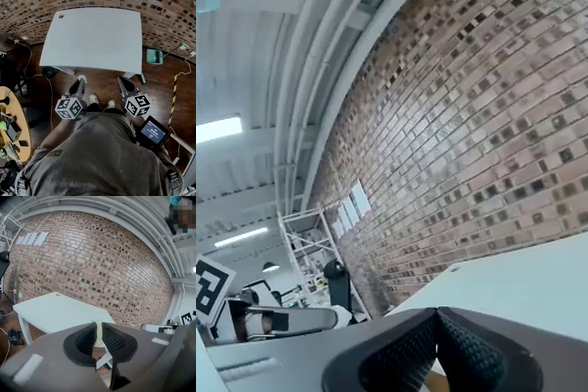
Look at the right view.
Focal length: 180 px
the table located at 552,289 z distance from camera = 0.9 feet.
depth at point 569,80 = 1.3 feet.
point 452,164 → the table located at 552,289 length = 2.3 feet.
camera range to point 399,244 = 4.4 feet.
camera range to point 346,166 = 6.1 feet.
